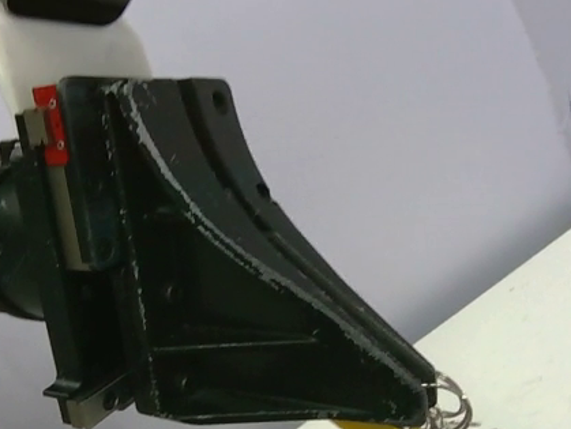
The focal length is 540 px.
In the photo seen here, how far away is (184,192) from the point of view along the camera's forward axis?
135mm

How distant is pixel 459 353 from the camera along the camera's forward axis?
2.108 ft

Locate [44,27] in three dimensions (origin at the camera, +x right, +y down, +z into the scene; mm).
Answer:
(-61, -47, 142)

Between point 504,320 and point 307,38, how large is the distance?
424 mm

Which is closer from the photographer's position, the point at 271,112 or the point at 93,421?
the point at 93,421

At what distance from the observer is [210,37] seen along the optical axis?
63.5 centimetres

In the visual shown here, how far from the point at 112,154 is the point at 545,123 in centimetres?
78.4

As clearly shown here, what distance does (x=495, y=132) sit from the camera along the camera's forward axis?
766mm

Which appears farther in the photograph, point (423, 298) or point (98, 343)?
point (423, 298)

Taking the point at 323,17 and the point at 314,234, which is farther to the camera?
the point at 314,234

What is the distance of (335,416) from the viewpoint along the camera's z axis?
0.15 metres

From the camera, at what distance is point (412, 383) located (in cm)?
13.9

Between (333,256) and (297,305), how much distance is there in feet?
1.95

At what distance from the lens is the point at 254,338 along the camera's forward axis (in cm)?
14.9

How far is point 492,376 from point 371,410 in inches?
19.85

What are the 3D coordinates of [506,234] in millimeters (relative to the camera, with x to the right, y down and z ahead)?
(336, 31, 804)

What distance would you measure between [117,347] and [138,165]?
2.20 inches

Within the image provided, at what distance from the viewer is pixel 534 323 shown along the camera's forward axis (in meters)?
0.62

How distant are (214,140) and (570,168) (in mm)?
804

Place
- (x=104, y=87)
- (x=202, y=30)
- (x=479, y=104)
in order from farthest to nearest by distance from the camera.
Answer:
(x=479, y=104)
(x=202, y=30)
(x=104, y=87)

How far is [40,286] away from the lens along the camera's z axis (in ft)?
0.48

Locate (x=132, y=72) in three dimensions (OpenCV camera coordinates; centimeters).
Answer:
(-4.5, -4.1, 16.3)

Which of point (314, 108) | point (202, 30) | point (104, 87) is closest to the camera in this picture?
point (104, 87)
